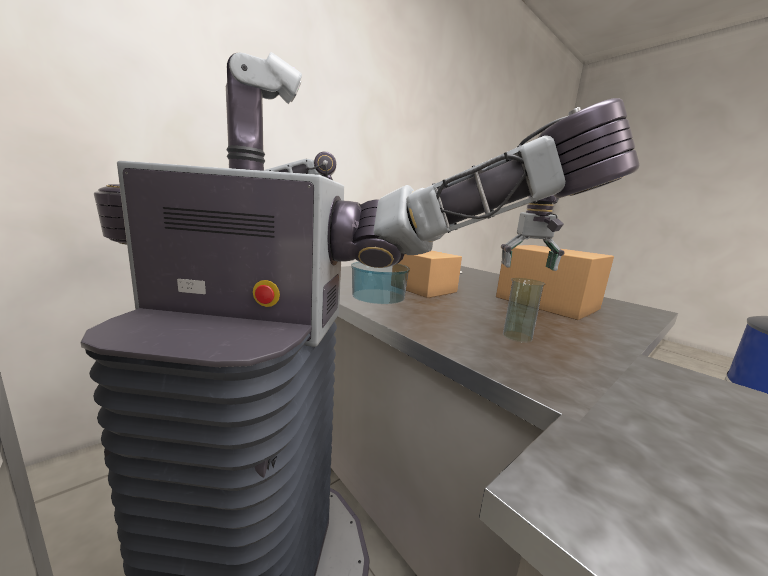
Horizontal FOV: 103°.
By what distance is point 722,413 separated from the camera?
58.7cm

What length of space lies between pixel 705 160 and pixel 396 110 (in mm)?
3249

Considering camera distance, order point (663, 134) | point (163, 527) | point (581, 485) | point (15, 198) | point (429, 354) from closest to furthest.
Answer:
point (581, 485)
point (163, 527)
point (429, 354)
point (15, 198)
point (663, 134)

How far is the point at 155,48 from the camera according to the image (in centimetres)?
128.1

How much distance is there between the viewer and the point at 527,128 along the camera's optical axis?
10.723 feet

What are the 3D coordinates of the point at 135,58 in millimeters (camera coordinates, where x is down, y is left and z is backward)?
(-930, 1007, -1250)

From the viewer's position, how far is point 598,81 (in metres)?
3.648

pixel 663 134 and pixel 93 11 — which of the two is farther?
pixel 663 134

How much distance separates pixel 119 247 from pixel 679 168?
475.0cm

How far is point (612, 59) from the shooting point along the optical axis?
3.528 m

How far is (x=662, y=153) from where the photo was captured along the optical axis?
3.297 metres

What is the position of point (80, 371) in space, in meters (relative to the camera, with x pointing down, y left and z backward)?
(0.370, 1.345, -1.366)

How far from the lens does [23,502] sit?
0.300 meters

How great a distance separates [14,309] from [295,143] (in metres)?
1.406

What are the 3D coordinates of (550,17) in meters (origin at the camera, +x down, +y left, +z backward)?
(-2.562, -1.577, -2.921)

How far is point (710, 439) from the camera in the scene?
0.510 m

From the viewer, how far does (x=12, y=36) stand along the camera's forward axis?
1.047 metres

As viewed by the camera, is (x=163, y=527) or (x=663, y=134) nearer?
(x=163, y=527)

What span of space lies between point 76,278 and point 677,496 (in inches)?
75.23

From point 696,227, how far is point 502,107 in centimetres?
236.7

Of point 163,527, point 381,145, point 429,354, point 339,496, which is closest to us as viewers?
point 163,527

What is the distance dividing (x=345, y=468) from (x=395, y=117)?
6.979ft
